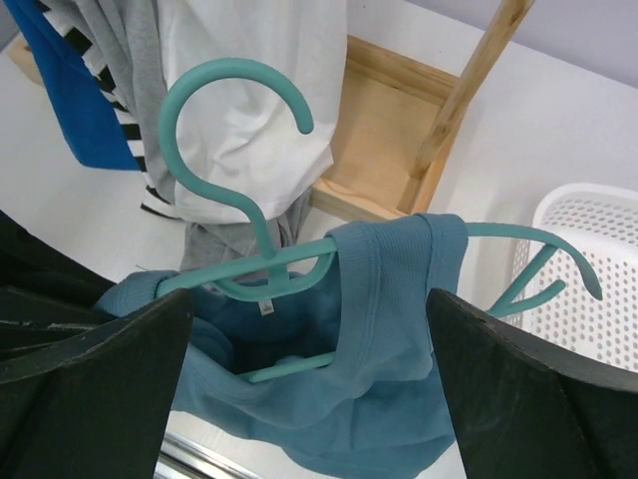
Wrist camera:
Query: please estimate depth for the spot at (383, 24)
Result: I'd estimate 24.3 inches.
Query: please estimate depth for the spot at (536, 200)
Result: I'd estimate 20.7 inches.
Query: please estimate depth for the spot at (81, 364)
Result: I'd estimate 3.1 inches.
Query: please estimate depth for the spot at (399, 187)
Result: I'd estimate 20.3 inches.
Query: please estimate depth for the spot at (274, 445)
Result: I'd estimate 16.1 inches.
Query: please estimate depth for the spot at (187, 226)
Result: I'd estimate 18.6 inches.
